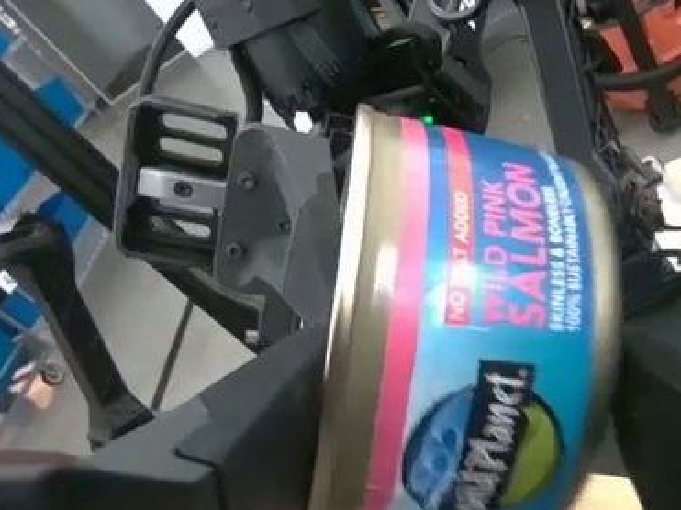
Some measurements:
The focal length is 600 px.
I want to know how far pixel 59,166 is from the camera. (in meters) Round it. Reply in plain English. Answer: The camera is separated from pixel 59,166 by 0.5 metres.
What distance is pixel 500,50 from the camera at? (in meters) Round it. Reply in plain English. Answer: From where the picture was taken, pixel 500,50 is about 3.1 metres away.
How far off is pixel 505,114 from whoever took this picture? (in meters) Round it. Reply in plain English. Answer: The depth of pixel 505,114 is 2.7 metres.
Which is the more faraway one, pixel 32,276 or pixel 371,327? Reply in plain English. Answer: In terms of distance to the camera, between pixel 32,276 and pixel 371,327 the larger belongs to pixel 32,276.
